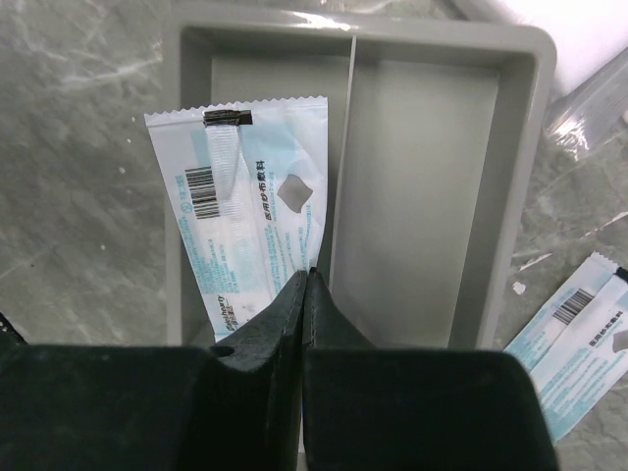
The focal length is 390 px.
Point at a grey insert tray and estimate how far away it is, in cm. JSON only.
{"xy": [437, 102], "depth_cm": 17.3}
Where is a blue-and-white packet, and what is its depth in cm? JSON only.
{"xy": [242, 166], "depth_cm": 13.2}
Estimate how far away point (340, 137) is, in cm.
18.1
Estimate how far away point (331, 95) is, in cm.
17.6
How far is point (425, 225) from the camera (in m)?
0.19
